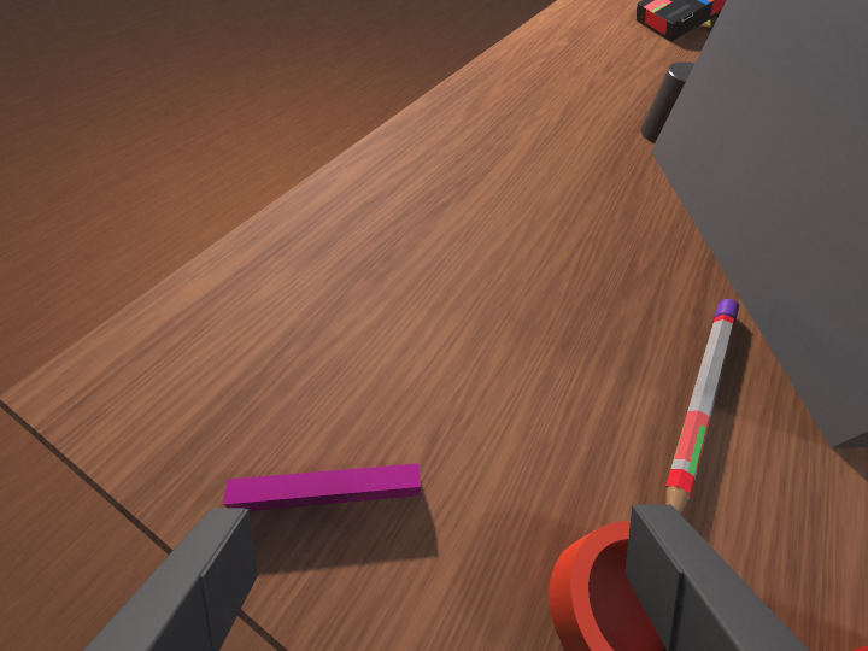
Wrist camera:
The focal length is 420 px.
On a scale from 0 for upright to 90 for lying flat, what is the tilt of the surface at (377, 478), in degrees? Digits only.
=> 90
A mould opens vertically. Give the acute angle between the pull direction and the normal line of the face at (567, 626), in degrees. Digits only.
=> 90
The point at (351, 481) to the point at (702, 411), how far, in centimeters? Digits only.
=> 13.9
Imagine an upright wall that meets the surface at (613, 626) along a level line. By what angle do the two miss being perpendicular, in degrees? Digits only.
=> 0
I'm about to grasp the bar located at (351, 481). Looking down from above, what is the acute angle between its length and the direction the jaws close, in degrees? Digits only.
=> 5
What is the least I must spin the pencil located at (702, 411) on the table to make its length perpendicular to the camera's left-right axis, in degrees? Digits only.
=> 29
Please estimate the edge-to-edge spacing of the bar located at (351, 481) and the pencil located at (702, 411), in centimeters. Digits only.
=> 8.5
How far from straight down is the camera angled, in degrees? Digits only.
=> 37
